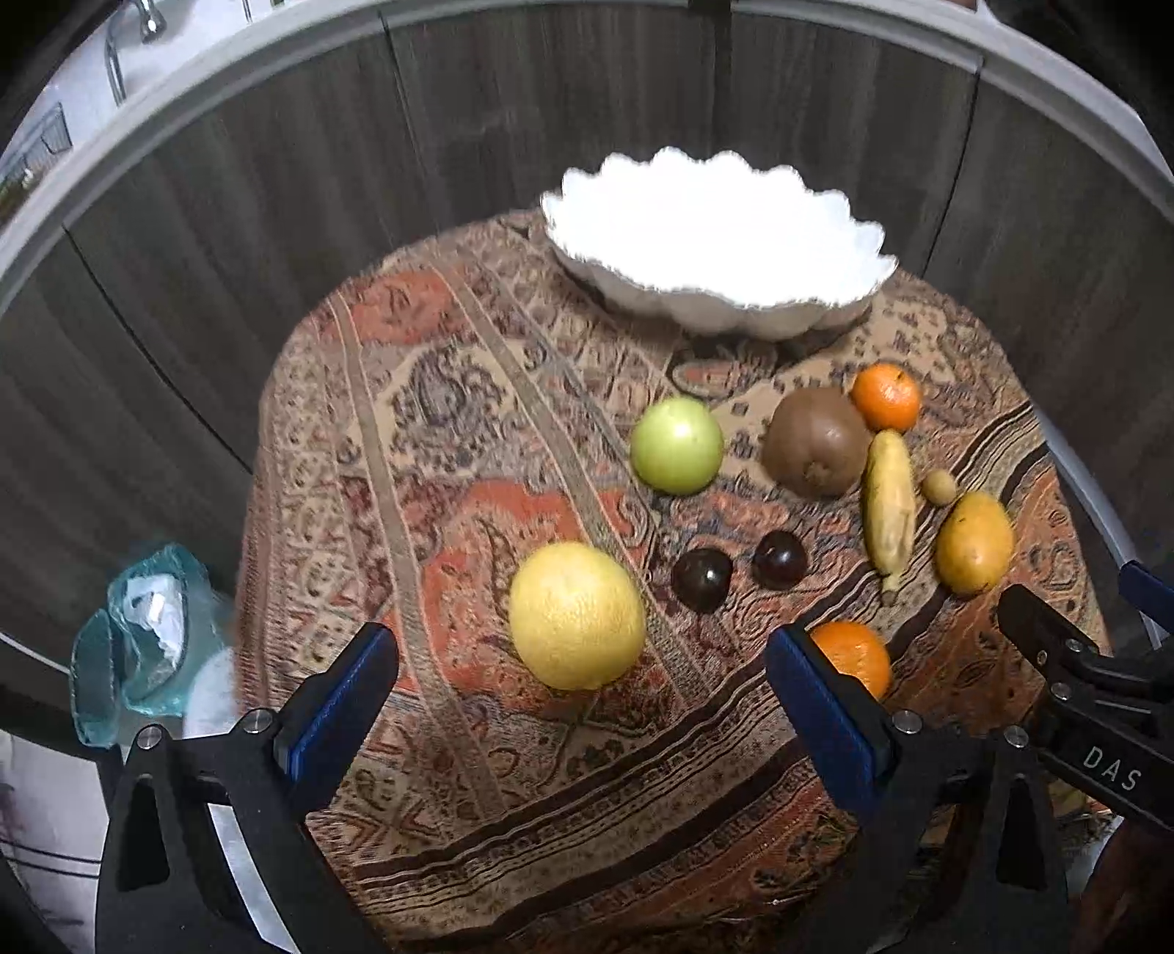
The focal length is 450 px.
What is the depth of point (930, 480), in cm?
21.2
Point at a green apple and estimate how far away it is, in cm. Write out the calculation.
Location: (677, 445)
Edge pixels: (677, 395), (677, 496)
Apparent span = 496 - 395 = 101 px
Actual span ~ 5.0 cm
Distance = focal length * actual span / apparent span = 450 * 5.0 / 101 = 22.3 cm
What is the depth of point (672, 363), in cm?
28.8
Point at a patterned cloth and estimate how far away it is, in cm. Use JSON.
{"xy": [441, 456], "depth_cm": 25.7}
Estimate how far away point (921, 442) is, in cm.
23.9
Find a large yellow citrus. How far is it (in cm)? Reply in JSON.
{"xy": [577, 615], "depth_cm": 15.8}
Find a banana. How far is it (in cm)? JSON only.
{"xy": [890, 508], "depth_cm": 19.4}
